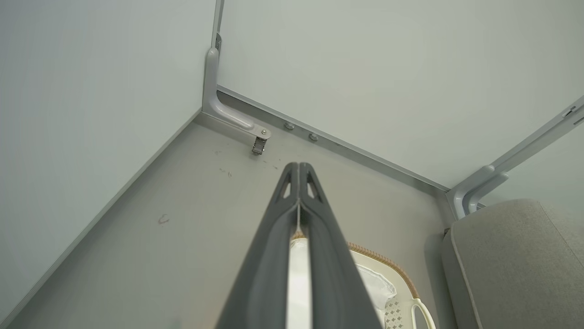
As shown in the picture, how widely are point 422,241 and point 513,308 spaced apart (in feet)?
1.002

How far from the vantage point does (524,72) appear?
0.529 m

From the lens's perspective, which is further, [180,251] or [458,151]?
[458,151]

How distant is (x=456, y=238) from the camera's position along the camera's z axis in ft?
1.932

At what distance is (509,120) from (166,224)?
0.938m

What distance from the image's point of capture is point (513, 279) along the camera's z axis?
430 millimetres

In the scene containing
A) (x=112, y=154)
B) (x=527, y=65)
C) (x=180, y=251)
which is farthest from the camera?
(x=527, y=65)

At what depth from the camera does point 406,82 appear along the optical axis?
0.601 m

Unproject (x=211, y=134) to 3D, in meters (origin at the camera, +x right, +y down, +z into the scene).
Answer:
(-0.248, -0.065, 0.673)

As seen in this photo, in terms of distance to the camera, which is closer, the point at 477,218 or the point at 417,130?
the point at 477,218

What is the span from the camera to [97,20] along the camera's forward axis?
224mm

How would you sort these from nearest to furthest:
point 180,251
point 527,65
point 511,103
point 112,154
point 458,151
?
1. point 112,154
2. point 180,251
3. point 527,65
4. point 511,103
5. point 458,151

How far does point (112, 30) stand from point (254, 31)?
0.396 m

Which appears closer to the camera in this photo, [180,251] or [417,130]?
[180,251]

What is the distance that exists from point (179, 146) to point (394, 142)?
662mm

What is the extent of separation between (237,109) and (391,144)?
0.541 metres

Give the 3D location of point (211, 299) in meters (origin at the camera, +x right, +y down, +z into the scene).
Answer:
(-0.156, 0.273, 0.412)

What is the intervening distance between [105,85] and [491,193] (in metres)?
1.137

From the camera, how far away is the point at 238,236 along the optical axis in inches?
20.00

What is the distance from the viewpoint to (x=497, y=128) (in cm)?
64.1

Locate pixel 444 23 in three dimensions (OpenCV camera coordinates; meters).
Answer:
(0.344, -0.302, 0.497)

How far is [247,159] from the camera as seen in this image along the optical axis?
66.4 centimetres

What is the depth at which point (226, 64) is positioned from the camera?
0.658 meters
